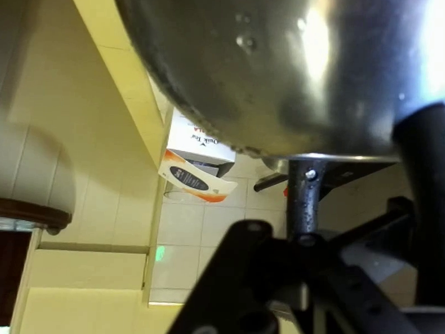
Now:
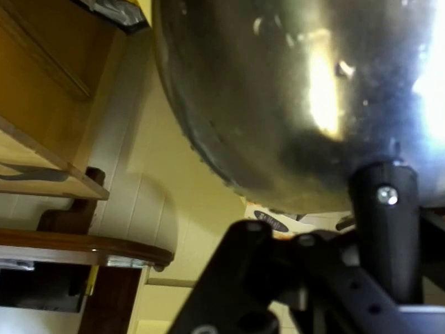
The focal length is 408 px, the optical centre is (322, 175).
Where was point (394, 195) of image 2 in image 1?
moved
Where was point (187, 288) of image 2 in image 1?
[88, 252]
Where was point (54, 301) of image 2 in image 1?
out of view
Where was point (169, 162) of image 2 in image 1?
[63, 112]
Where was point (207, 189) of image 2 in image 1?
[110, 145]
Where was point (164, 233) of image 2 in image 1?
[58, 192]
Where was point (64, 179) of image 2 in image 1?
out of view
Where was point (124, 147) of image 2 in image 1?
[4, 92]
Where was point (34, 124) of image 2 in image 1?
out of view
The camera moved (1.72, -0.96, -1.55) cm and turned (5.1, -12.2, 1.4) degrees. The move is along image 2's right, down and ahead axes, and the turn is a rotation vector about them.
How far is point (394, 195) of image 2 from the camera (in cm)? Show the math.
Same point in image 1: it moved, so can't triangulate
Depth: about 12.8 cm
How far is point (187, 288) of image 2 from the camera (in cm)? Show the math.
Same point in image 1: (88, 252)
Lens distortion: small
Corrected for the turn = (88, 252) rotated by (-5.1, 12.2, -1.4) degrees = (191, 286)
Shift in x = 191 - 187 = 4 px, too small to triangulate
Depth: about 111.5 cm
